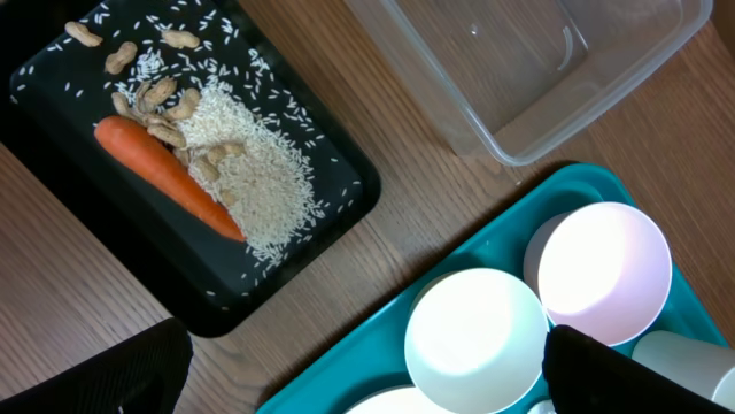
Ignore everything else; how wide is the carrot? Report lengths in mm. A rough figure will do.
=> 24 millimeters
